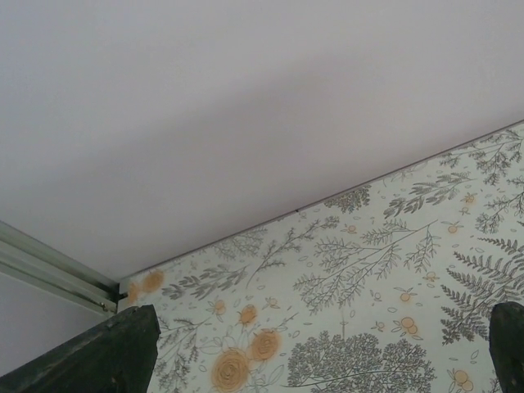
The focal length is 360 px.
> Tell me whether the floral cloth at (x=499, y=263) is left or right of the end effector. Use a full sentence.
In this image, the floral cloth at (x=499, y=263) sits on the gripper's right.
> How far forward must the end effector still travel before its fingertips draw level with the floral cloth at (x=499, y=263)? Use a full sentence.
In the pointing direction, the distance still to close between the jaws and the floral cloth at (x=499, y=263) is 20.7 cm.
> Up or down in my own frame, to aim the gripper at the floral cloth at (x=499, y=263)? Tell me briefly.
It's down in the gripper's frame.
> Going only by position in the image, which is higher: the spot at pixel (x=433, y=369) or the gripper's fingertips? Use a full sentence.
In the image, the gripper's fingertips appear higher than the spot at pixel (x=433, y=369).
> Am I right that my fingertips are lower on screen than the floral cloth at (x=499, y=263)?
Yes.
